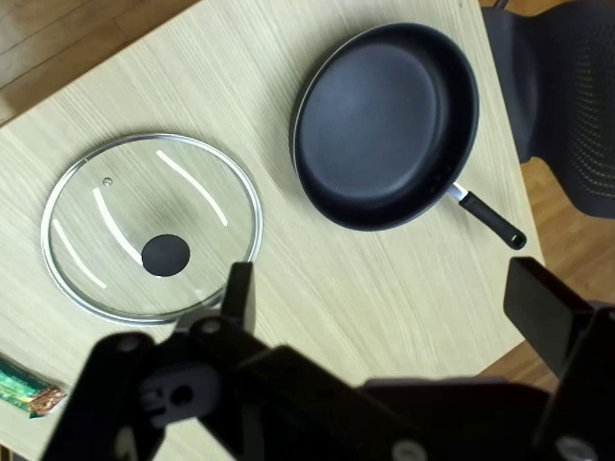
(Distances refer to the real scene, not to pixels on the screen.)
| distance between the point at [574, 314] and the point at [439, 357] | 34.6 in |
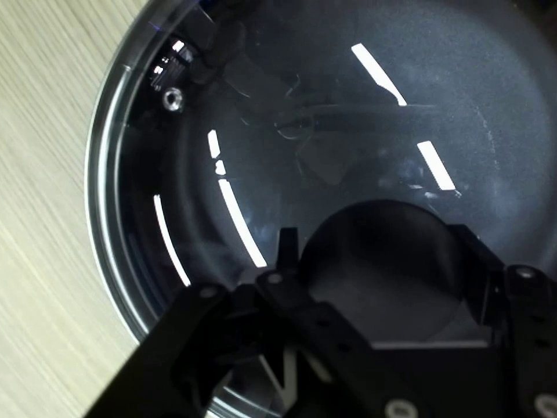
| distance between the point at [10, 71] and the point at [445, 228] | 10.9 in |
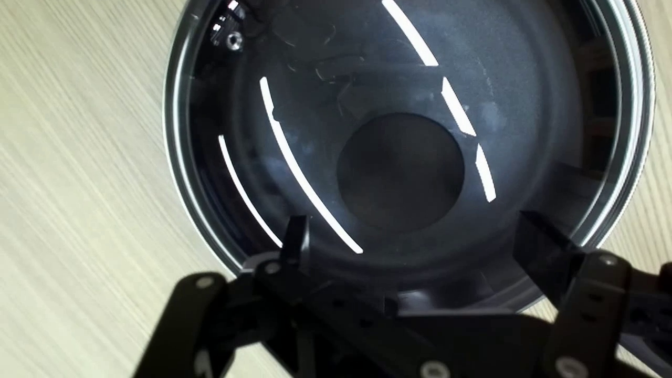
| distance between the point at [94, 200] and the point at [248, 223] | 5.7 in |
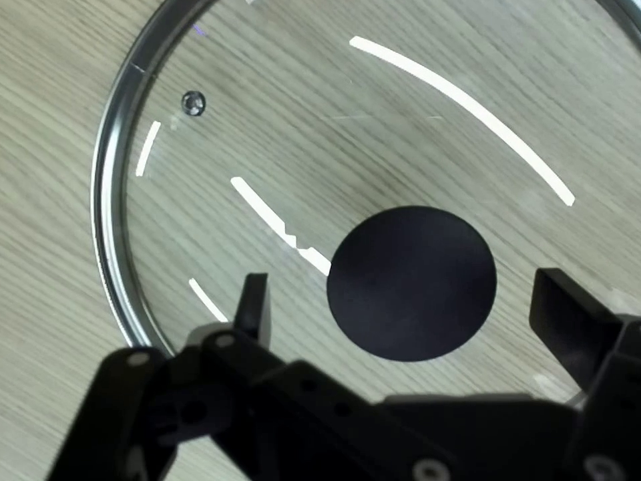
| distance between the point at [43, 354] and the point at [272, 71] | 7.6 in |
